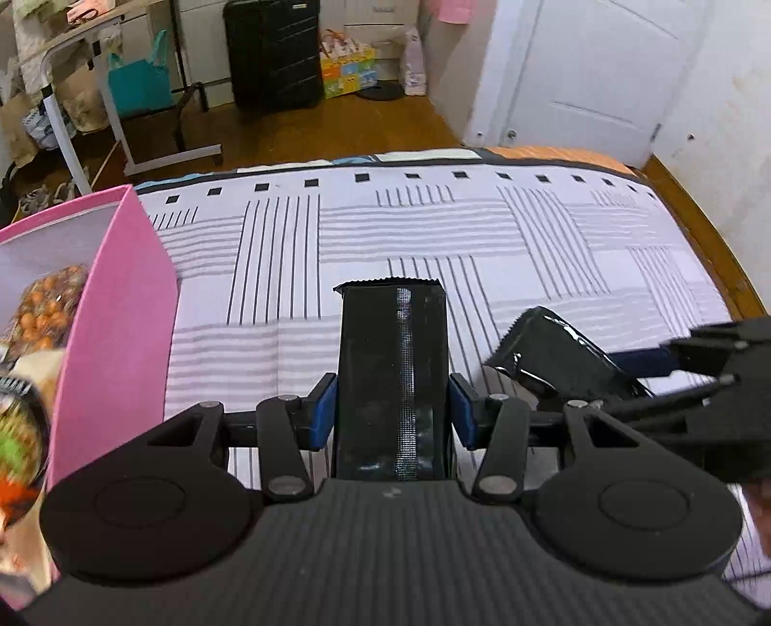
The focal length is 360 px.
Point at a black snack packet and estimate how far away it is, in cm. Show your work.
Pixel: (393, 347)
Edge pixels: (338, 379), (448, 379)
Size in pixels = 448 − 338 = 110 px
True size ≈ 4.4 cm
Distance = focal length × true size ÷ size in pixels = 360 × 4.4 ÷ 110 = 14.4 cm
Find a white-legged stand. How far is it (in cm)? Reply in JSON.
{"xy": [119, 128], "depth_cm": 82.6}
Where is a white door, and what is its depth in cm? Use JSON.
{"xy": [588, 72], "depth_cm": 96.1}
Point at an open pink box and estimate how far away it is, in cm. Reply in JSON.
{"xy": [121, 308], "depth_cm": 17.8}
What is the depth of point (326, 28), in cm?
121.0
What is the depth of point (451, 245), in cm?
32.0
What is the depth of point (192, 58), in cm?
106.3
